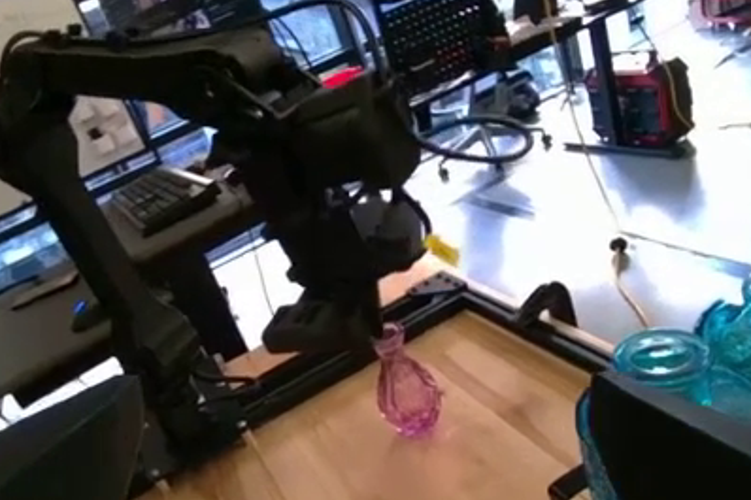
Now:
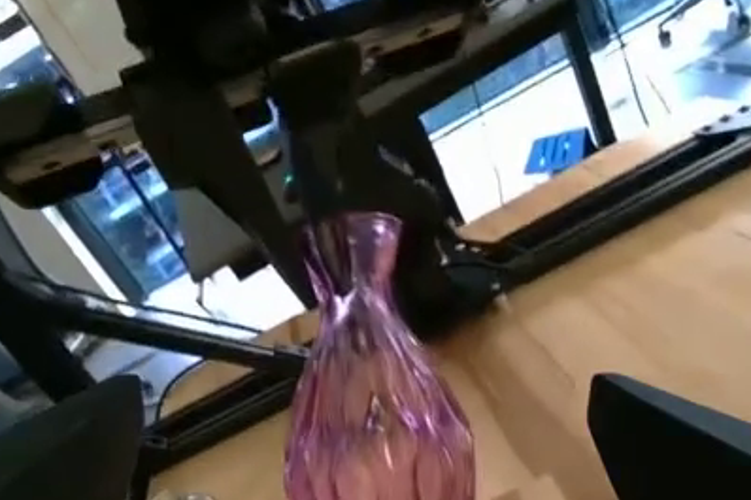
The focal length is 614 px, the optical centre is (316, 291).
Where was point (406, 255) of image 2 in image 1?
[167, 393]
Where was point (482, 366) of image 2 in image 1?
[224, 497]
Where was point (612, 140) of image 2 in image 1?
hidden
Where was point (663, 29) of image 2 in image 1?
[442, 167]
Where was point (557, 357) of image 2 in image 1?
[283, 488]
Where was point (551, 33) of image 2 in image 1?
hidden
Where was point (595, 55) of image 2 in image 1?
hidden
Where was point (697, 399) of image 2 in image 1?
out of view
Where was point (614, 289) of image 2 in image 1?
[333, 426]
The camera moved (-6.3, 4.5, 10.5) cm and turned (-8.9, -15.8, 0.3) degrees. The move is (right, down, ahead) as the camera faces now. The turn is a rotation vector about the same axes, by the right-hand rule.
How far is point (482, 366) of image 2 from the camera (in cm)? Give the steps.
Same point in image 1: (224, 497)
Lens distortion: small
With the camera's turn undone = (224, 497) rotated by (8.9, 15.8, -0.3) degrees = (396, 394)
Disparity in x = 396 − 482 = -86 px
Pixels from centre = 396 − 316 = 80 px
Depth = (focal length × move right − pixels from centre × move ahead) / disparity = (614 × (-6.3) − 80 × 10.5) / (-86) = (-3868.2 − 840) / (-86) = -4708.2 / (-86) = 54.7 cm
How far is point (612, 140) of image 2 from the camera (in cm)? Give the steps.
Same point in image 1: hidden, so can't triangulate
Depth by eye ≈ 252.6 cm
